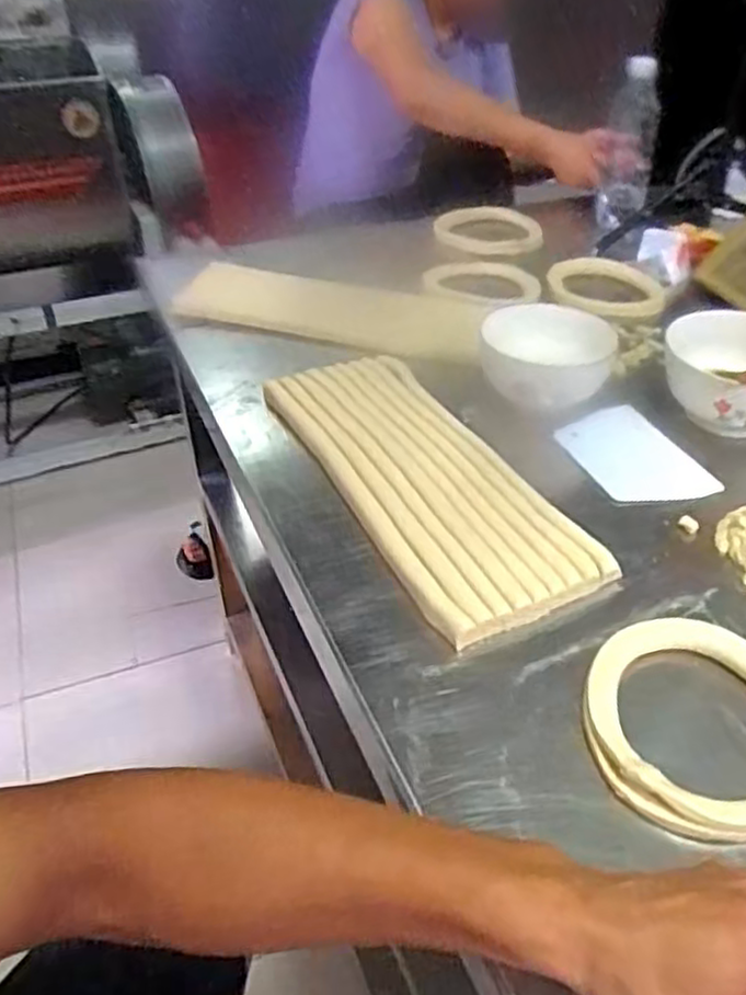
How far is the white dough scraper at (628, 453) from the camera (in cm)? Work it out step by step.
Endpoints: (554, 433), (723, 489)
Actual size ≈ 16.5 cm
Size in the image = √((723 - 554)² + (489 - 433)²) = 178 px
Focal length ≈ 790 px
Depth = focal length × actual size / size in the image = 790 × 16.5 / 178 = 73.2 cm
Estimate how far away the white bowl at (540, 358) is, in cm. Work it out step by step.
Endpoints: (478, 354), (617, 354)
Actual size ≈ 14.1 cm
Size in the image = 617 - 478 = 139 px
Depth = focal length × actual size / size in the image = 790 × 14.1 / 139 = 80.1 cm
